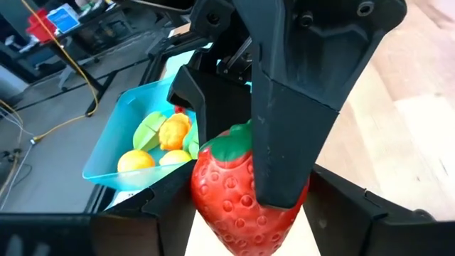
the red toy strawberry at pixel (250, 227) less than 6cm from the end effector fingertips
yep

